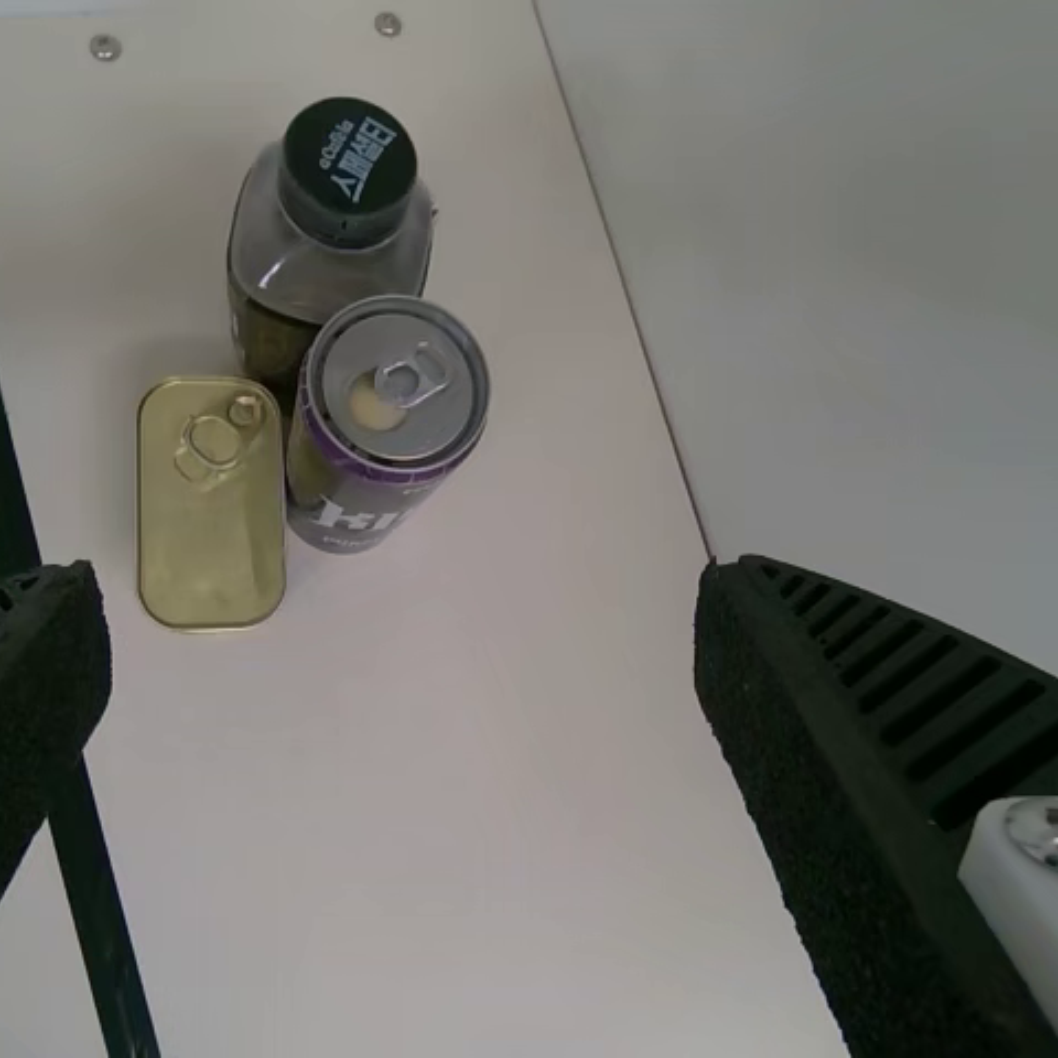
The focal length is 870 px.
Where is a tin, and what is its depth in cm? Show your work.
Location: (210, 534)
Edge pixels: (210, 378), (210, 629)
Size in pixels = 629 − 378 = 251 px
Actual size ≈ 10.0 cm
Distance = focal length × actual size / size in pixels = 870 × 10.0 / 251 = 34.7 cm
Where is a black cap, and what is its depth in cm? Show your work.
Location: (347, 155)
Edge pixels: (325, 242), (365, 102)
Size in pixels = √((365 − 325)² + (242 − 102)²) = 146 px
Actual size ≈ 4.2 cm
Distance = focal length × actual size / size in pixels = 870 × 4.2 / 146 = 25.0 cm
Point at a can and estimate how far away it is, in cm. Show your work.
Location: (391, 386)
Edge pixels: (298, 413), (476, 440)
Size in pixels = √((476 − 298)² + (440 − 413)²) = 180 px
Actual size ≈ 5.3 cm
Distance = focal length × actual size / size in pixels = 870 × 5.3 / 180 = 25.6 cm
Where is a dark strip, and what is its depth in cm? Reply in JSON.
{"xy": [5, 516], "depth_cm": 36.0}
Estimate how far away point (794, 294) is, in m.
0.346
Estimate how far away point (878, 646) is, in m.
0.089
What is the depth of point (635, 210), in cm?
43.2
